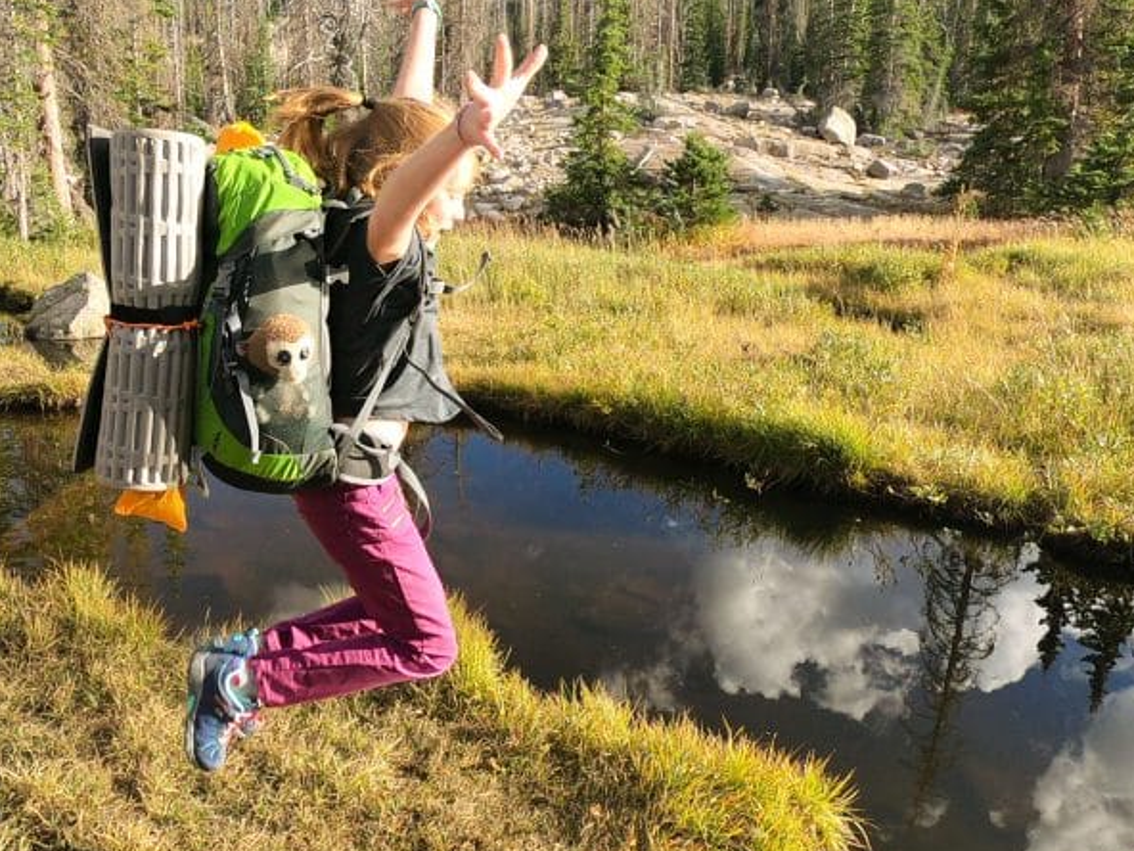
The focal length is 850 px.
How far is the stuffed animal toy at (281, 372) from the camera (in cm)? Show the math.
Edge pixels: (287, 312), (287, 416)
True size: about 28.1 cm
Size in pixels = 416 - 312 = 104 px
Depth = focal length * true size / size in pixels = 850 * 28.1 / 104 = 229.7 cm
